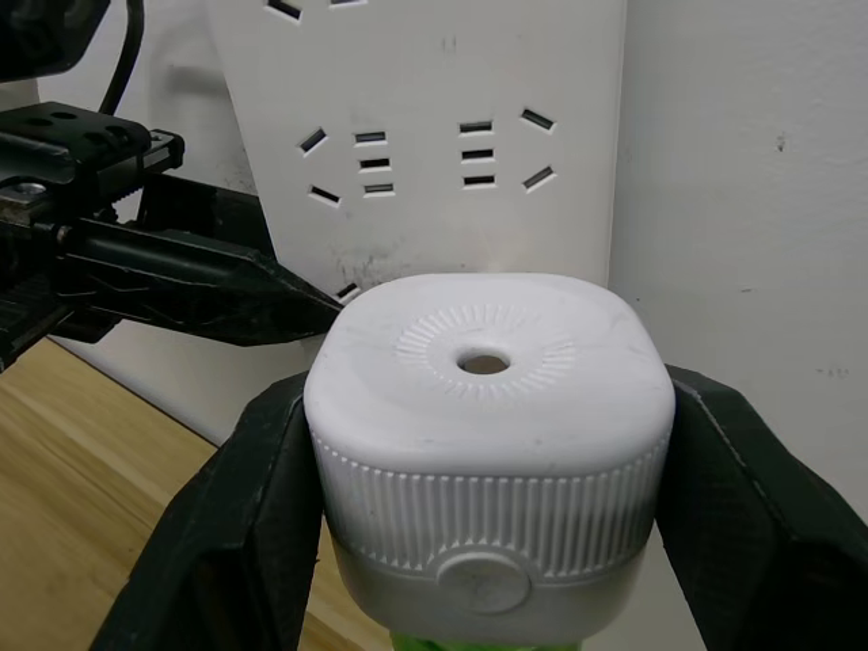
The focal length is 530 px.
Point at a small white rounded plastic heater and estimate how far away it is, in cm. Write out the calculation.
Location: (490, 412)
Edge pixels: (318, 459), (663, 459)
Span in the image = 663 - 318 = 345 px
Actual span: about 4.8 cm
Distance from the camera = focal length * actual span / span in the image = 530 * 4.8 / 345 = 7.4 cm
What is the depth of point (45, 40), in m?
0.121
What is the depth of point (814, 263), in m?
0.137
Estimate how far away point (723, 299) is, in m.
0.153
